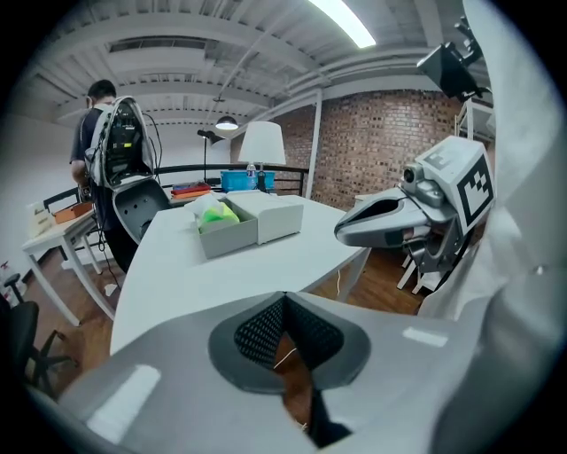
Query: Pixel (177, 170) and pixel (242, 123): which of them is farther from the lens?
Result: Pixel (242, 123)
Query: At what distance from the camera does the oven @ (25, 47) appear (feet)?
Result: No oven visible
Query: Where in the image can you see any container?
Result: (229, 235)
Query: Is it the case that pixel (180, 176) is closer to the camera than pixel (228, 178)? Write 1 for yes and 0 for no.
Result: 0
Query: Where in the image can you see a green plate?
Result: Not in frame
